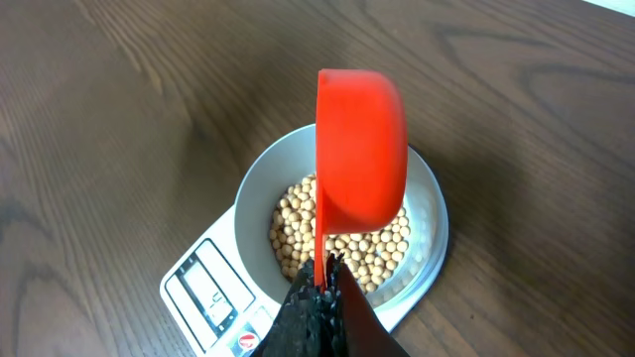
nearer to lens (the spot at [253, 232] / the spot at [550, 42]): the spot at [253, 232]
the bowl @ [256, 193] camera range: 8.3 in
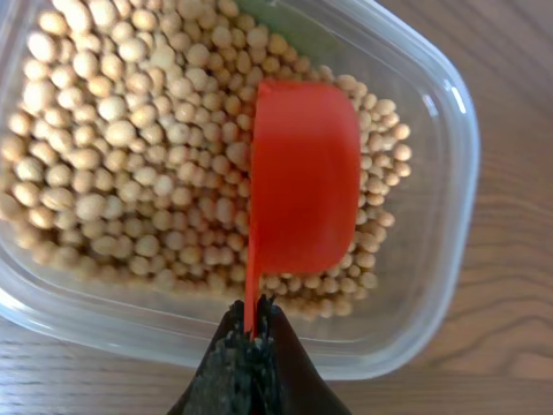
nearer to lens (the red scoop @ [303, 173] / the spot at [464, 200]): the red scoop @ [303, 173]
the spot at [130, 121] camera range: 4.1 in
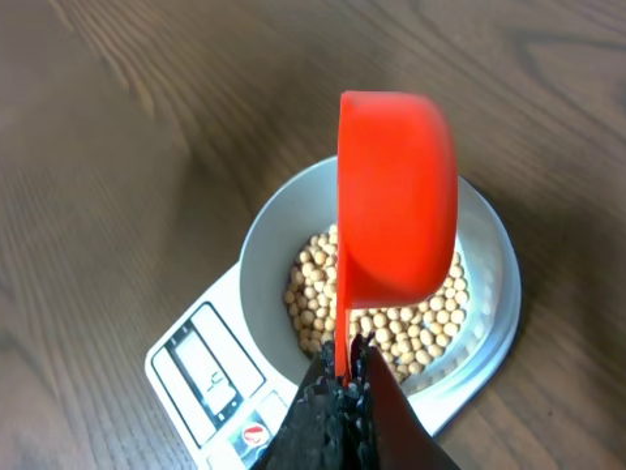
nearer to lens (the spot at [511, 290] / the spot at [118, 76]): the spot at [511, 290]
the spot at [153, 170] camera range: 14.6 in
